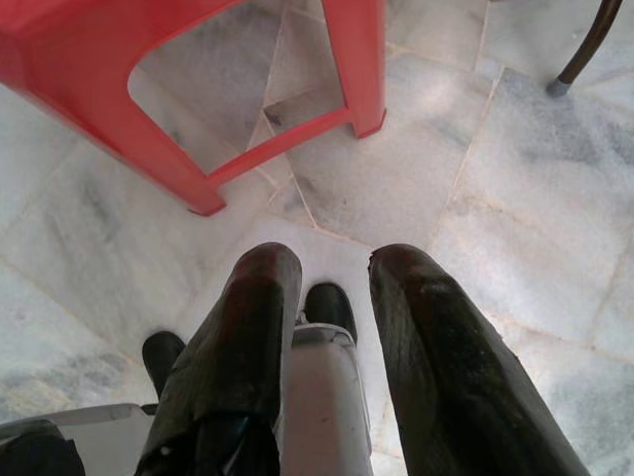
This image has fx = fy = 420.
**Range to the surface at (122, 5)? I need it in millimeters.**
Roughly 219mm.

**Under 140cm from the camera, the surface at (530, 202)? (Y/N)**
Y.

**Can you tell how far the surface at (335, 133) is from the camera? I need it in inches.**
Roughly 25.7in.

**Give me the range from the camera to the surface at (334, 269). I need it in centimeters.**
Roughly 65.0cm.

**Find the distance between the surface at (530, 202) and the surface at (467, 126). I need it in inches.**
Roughly 6.0in.

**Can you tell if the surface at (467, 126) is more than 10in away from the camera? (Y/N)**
Y.

